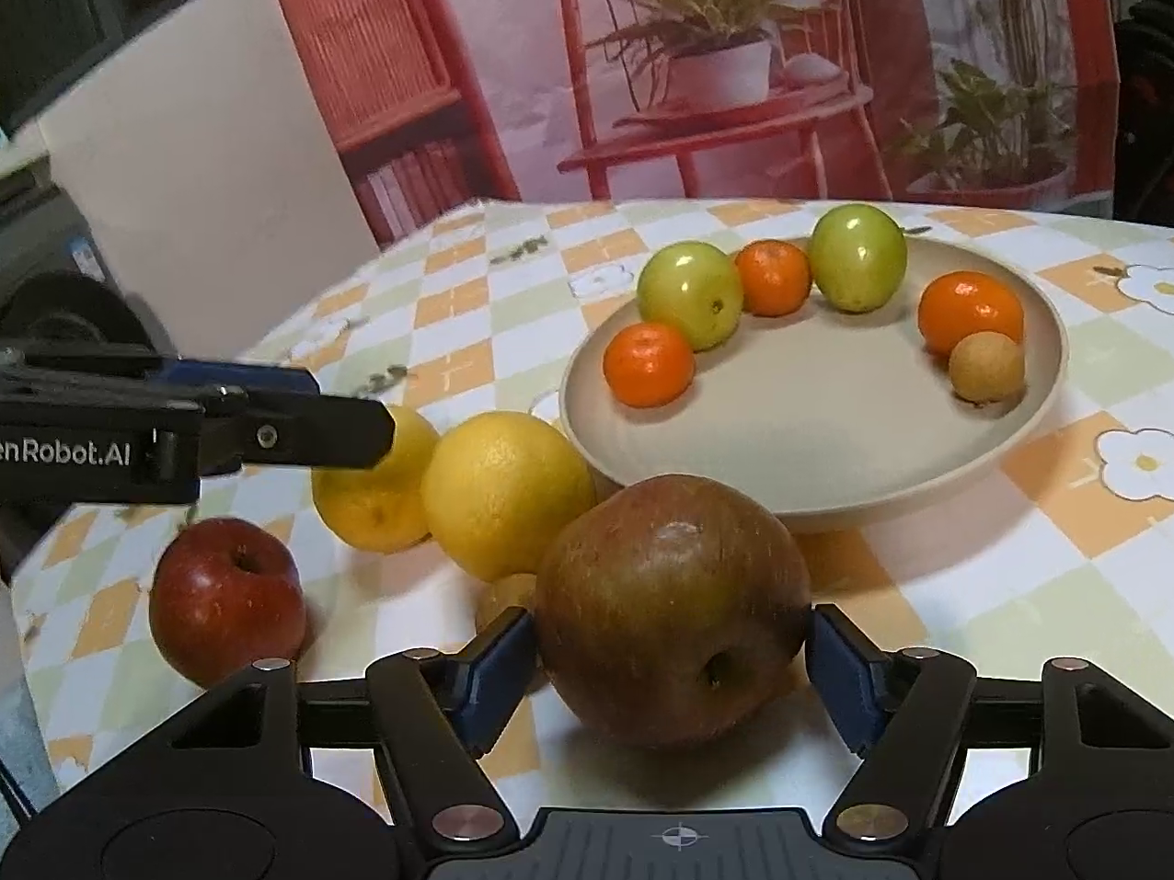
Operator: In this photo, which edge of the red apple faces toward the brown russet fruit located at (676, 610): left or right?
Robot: Right.
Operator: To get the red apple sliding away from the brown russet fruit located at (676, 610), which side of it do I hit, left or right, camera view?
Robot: Right.
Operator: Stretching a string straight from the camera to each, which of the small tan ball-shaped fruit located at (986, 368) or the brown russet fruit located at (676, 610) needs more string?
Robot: The small tan ball-shaped fruit.
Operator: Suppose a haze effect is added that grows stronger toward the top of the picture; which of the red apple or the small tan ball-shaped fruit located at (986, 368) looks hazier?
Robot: The small tan ball-shaped fruit.
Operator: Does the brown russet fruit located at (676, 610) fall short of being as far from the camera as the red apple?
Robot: Yes.
